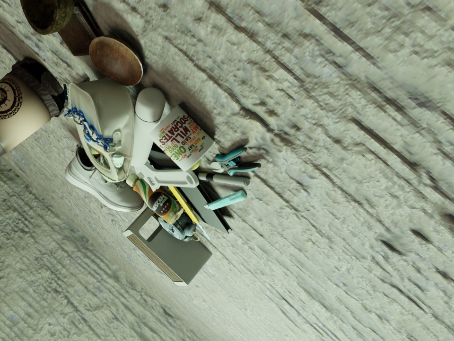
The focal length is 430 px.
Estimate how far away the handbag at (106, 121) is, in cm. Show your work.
Opposite edges: (97, 79), (112, 181)
Real size across the view ≈ 20.3 cm
Size in pixels = √((112 − 97)² + (181 − 79)²) = 103 px
Depth = focal length × real size / size in pixels = 430 × 20.3 / 103 = 84.7 cm
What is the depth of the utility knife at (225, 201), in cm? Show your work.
Opposite edges: (208, 208), (246, 192)
Real size across the view ≈ 8.2 cm
Size in pixels = √((246 − 208)² + (208 − 192)²) = 41 px
Depth = focal length × real size / size in pixels = 430 × 8.2 / 41 = 86.0 cm
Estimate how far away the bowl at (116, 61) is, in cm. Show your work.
Opposite edges: (90, 43), (142, 77)
Real size across the view ≈ 10.6 cm
Size in pixels = √((142 − 90)² + (77 − 43)²) = 62 px
Depth = focal length × real size / size in pixels = 430 × 10.6 / 62 = 73.5 cm
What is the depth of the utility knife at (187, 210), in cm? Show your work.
Opposite edges: (171, 186), (210, 240)
Real size across the view ≈ 15.5 cm
Size in pixels = √((210 − 171)² + (240 − 186)²) = 67 px
Depth = focal length × real size / size in pixels = 430 × 15.5 / 67 = 99.5 cm
